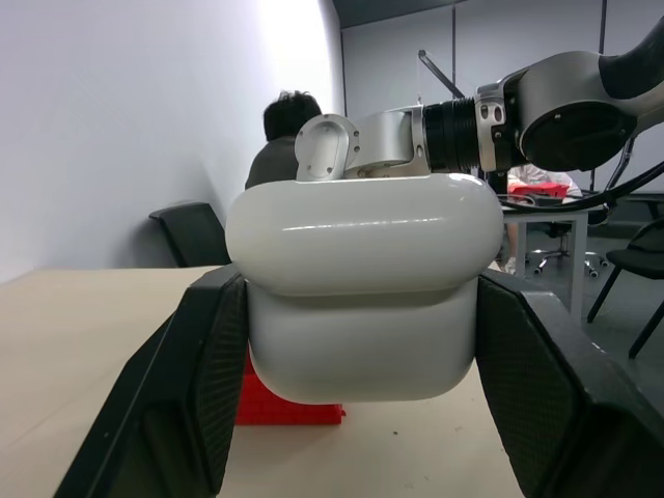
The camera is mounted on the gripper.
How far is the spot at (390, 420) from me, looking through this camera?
Approximately 29.4 cm
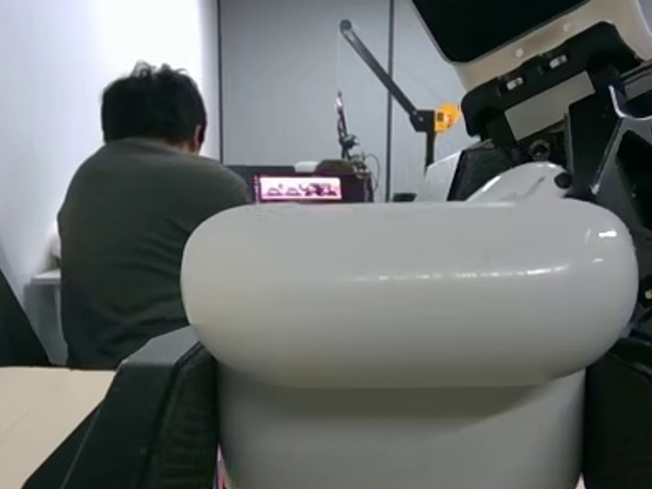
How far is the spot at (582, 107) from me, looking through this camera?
Approximately 15.0 cm
